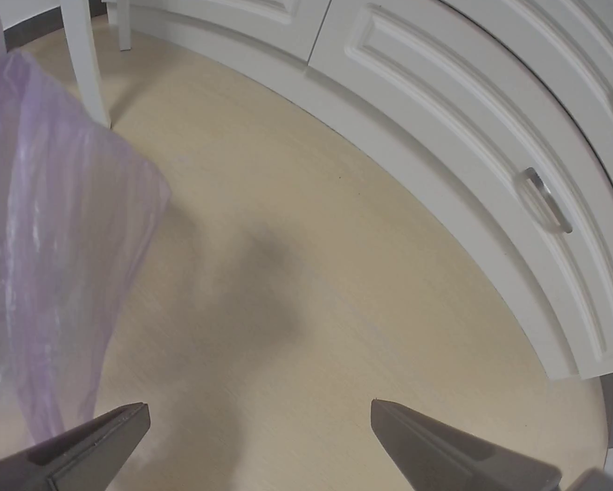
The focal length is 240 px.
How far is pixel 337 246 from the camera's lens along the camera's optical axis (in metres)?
0.294

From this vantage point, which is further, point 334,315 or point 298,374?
point 334,315

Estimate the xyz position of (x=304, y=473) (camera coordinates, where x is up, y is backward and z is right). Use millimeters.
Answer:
(-195, -155, 9)

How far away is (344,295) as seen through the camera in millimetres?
263

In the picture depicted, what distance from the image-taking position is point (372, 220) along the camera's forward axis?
0.344 metres

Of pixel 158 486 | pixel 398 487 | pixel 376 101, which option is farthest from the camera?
pixel 376 101

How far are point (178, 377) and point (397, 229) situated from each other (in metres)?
0.334

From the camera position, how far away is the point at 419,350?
267 millimetres

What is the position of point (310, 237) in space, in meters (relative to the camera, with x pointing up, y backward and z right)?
(0.009, -0.286, 0.005)

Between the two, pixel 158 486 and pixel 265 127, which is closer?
pixel 158 486

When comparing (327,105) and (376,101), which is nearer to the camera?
(376,101)

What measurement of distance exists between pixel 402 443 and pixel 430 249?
0.346m

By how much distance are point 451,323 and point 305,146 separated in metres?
0.334

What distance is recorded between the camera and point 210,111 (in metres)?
0.349

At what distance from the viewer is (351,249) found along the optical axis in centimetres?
30.1

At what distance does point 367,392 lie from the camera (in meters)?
0.216

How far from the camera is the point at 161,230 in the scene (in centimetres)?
22.1

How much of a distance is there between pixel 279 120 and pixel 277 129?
30mm

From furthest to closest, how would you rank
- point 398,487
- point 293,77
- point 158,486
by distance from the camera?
point 293,77, point 398,487, point 158,486

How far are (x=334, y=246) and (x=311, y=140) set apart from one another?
0.197 meters

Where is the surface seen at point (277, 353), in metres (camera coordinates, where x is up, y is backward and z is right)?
(-0.096, -0.203, -0.024)

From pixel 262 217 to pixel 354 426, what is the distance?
0.787ft

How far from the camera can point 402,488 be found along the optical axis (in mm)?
175
